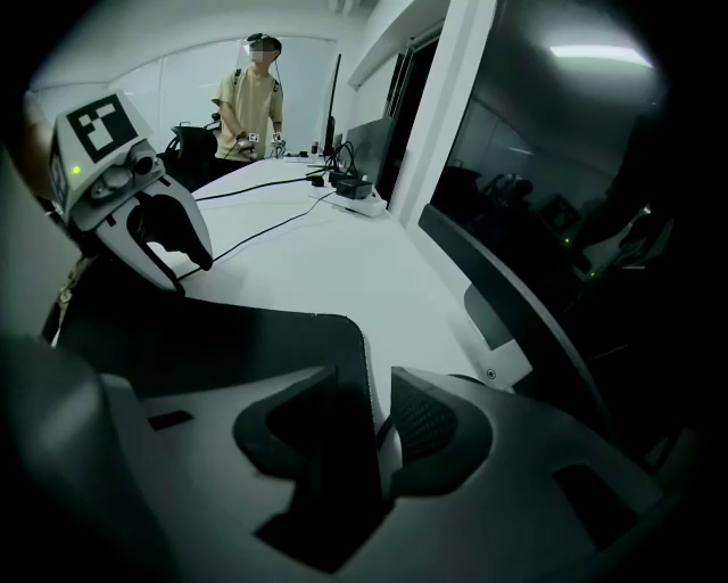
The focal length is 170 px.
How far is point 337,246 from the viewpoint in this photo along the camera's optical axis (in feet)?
0.897

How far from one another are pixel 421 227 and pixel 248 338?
0.536 feet

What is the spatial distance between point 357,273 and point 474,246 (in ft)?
0.552

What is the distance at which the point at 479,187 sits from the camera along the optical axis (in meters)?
0.071

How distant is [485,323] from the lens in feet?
0.539

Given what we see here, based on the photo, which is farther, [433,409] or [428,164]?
[428,164]

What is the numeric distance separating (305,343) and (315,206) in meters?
0.353

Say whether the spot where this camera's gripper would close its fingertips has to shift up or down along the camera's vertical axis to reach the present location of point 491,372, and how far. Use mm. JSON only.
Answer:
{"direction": "down", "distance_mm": 38}

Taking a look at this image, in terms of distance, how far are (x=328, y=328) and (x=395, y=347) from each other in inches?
2.64

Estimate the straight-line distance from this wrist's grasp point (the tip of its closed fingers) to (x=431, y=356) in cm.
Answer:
9.4

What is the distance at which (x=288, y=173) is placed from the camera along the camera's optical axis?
2.126 feet

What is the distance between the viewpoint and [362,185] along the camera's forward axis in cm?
35.7

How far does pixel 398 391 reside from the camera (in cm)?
10.2

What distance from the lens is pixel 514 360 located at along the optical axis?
0.402ft

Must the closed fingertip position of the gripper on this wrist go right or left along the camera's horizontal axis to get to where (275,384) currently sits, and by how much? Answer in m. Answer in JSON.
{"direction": "left", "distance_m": 0.036}

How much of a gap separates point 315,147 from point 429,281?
2538mm

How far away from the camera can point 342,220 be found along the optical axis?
1.167 feet

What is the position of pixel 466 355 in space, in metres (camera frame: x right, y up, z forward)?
(0.114, -0.078, 0.165)

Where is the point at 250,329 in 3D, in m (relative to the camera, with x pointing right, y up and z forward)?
(-0.099, -0.039, 0.133)

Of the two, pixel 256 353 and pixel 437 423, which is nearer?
pixel 437 423

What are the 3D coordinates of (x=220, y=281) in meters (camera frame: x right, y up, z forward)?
(-0.169, 0.004, 0.168)

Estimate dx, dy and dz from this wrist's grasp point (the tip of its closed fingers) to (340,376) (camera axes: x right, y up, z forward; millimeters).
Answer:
(-12, -22, 24)

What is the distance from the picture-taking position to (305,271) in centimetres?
21.4

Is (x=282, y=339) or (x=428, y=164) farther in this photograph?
(x=428, y=164)

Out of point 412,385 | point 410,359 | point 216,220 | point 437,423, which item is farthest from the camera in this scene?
point 216,220

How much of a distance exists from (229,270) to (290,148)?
2614mm

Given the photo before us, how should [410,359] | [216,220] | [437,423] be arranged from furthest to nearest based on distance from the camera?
1. [216,220]
2. [410,359]
3. [437,423]
